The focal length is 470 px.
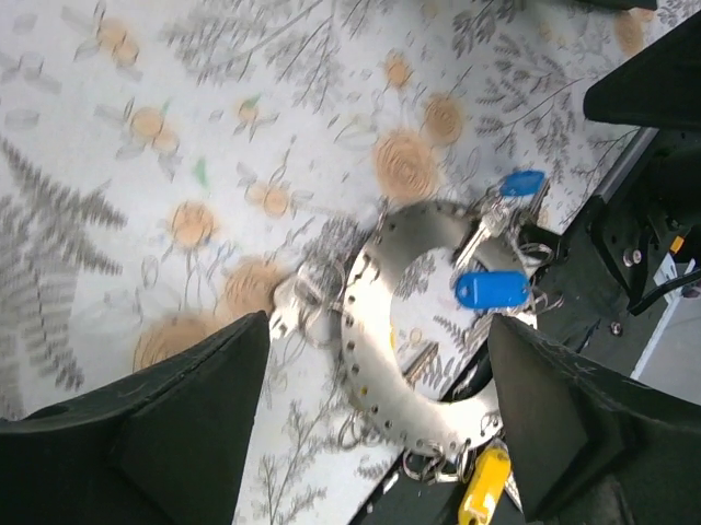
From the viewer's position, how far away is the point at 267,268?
219 millimetres

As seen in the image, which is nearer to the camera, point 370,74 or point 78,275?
point 78,275

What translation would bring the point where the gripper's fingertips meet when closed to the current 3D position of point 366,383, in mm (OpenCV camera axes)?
(-1, 39, 80)

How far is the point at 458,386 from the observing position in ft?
0.868

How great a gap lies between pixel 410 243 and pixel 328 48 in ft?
0.353

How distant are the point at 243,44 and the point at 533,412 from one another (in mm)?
199

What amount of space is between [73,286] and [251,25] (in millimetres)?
137

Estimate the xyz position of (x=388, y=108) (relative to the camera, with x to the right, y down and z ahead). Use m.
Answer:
(0.021, -0.083, 0.254)

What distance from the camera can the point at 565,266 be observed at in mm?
311

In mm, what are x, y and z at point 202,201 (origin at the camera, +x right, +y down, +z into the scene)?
(-63, -26, 207)

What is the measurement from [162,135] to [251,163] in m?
0.038

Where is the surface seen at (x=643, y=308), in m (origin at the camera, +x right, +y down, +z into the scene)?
(0.218, 0.035, 0.332)

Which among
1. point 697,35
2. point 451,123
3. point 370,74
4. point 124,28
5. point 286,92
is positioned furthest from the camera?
point 451,123

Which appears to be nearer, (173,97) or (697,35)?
(697,35)

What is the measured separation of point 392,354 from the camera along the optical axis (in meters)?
0.240

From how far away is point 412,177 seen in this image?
259mm

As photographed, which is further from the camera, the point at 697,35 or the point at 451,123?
the point at 451,123

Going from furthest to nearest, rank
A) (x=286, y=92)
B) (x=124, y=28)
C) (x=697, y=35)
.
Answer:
(x=286, y=92) → (x=124, y=28) → (x=697, y=35)

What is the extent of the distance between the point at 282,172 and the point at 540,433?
16.6 centimetres

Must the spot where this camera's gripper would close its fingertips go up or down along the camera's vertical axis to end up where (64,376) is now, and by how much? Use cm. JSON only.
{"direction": "down", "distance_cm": 2.2}

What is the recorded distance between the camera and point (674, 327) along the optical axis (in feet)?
1.221

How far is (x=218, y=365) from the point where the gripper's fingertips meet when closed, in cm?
5.8

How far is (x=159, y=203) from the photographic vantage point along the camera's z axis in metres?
0.200

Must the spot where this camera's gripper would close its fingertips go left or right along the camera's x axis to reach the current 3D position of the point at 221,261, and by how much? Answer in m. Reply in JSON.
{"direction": "left", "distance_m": 0.065}

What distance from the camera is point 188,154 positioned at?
20.6 centimetres

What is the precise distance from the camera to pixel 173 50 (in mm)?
205

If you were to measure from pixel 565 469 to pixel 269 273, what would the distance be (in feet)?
0.521
